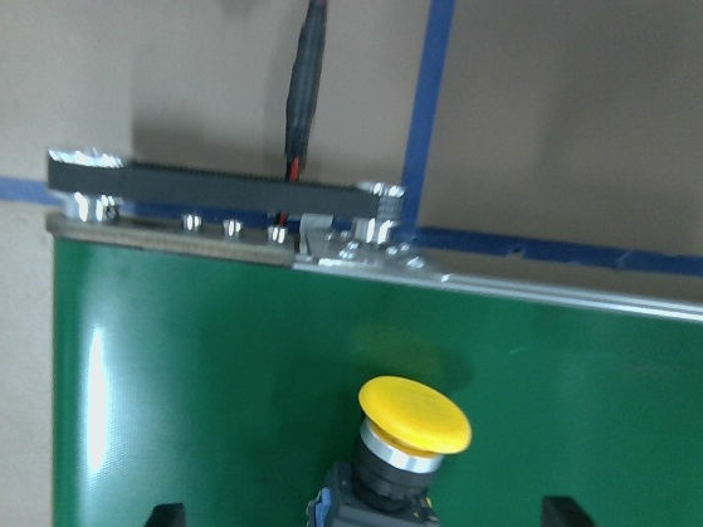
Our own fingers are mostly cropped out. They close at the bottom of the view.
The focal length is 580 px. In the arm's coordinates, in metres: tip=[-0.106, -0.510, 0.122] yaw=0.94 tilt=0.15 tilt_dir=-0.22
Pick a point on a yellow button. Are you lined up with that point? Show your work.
Yellow button: pixel (405, 408)
Going straight down, the gripper lands at: (338, 424)
Offset right in the image: about 0.021 m
Offset up in the image: about 0.014 m
Image right, in the arm's axes = (cos(yaw), sin(yaw)) = (cos(0.94), sin(0.94)) = (0.590, 0.808)
Image up, in the arm's axes = (-sin(yaw), cos(yaw)) = (-0.808, 0.590)
Move = offset right * image right + offset up * image up = 0.021 * (0.590, 0.808) + 0.014 * (-0.808, 0.590) = (0.001, 0.025) m
New position = tip + move = (-0.106, -0.510) + (0.001, 0.025) = (-0.105, -0.485) m
Distance to move = sqrt(0.001^2 + 0.025^2) = 0.025 m
Lined up (within 0.02 m)? 0.025 >= 0.02, so no
